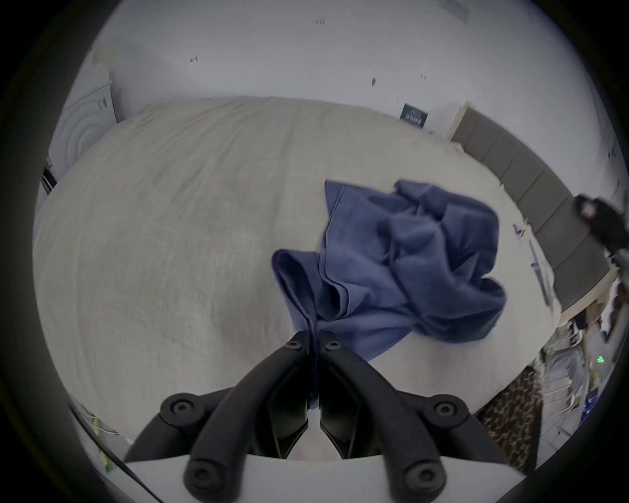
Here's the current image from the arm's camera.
How far is point (x=307, y=134) from point (x=368, y=356) (mm)? Reply in plain English. -> The vector from point (x=307, y=134) to point (x=368, y=356) has a length of 440mm.
How far is point (x=337, y=184) from point (x=330, y=350) (mm)? Reply in plain English. -> The vector from point (x=337, y=184) to point (x=330, y=350) has a length of 245mm.
How far is point (x=165, y=297) from point (x=416, y=178) (mm)? Reply in plain English. -> The vector from point (x=165, y=297) to point (x=416, y=178) has a length of 480mm.
Tell me if point (x=368, y=356) is farther away than point (x=384, y=201). Yes or no? -> No.
Camera distance of point (x=307, y=134) (mm)? Reply in plain English. -> Seen from the camera, point (x=307, y=134) lies at a depth of 376mm.
Distance of point (x=330, y=350) from the lens (mm)? Reply in plain English. -> Relative to the camera, point (x=330, y=350) sits at a depth of 83mm.
Looking at this photo, what's the depth of point (x=416, y=178) (mm)? Reply in plain English. -> Looking through the camera, point (x=416, y=178) is about 357mm away.
At what distance from the camera does point (x=337, y=184) appear (mm)? Reply in plain English. -> The picture puts point (x=337, y=184) at a depth of 272mm.
